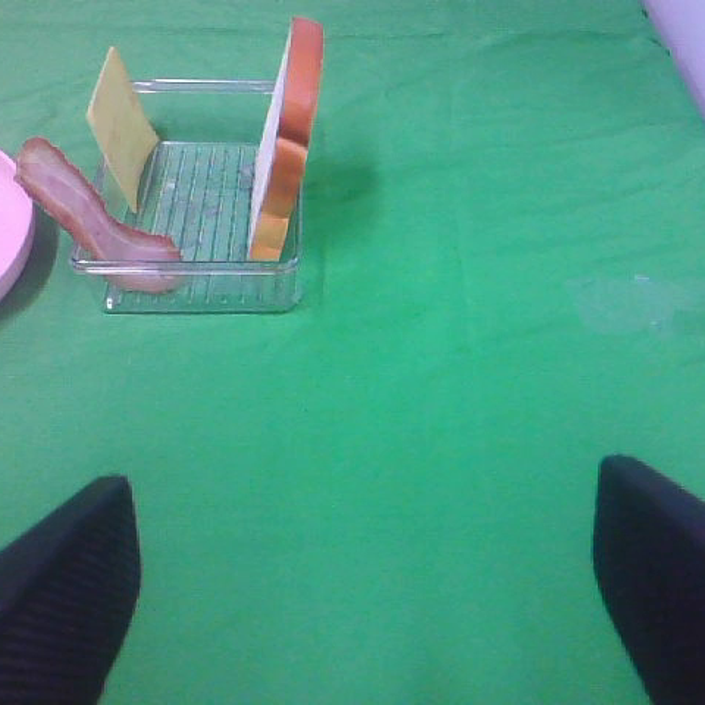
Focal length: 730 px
Laterally, the bacon near (x=53, y=182) lies away from the gripper tips by 16.5 cm left.
The gripper's remaining advance to be level with the bacon near (x=53, y=182) is 32.3 cm.
